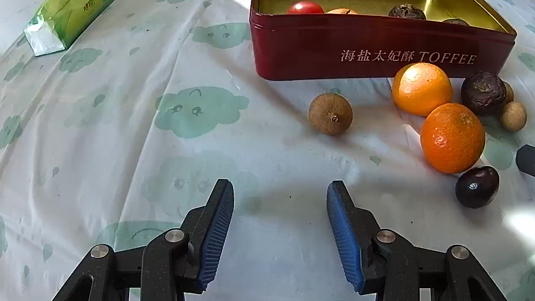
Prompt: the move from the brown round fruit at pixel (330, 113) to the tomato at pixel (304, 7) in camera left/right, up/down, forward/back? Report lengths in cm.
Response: left: 0.7 cm, up: 9.0 cm and forward: 6.1 cm

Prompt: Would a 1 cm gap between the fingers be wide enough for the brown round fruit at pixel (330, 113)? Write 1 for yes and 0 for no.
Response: 0

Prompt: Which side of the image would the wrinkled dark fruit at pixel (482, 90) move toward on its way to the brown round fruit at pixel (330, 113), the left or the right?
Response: left

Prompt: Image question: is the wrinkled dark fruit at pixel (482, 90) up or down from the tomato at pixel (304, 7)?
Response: down

